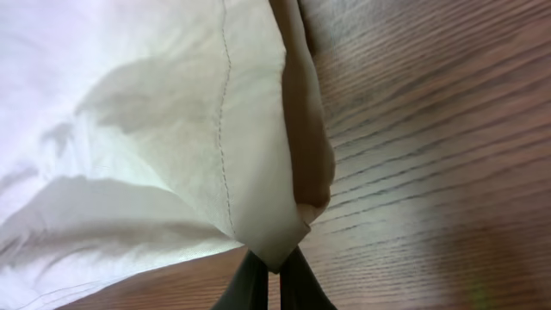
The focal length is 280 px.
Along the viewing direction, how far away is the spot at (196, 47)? about 18.6 centimeters
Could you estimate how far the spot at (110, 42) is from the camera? about 20.2 centimeters
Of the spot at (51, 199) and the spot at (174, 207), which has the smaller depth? the spot at (174, 207)
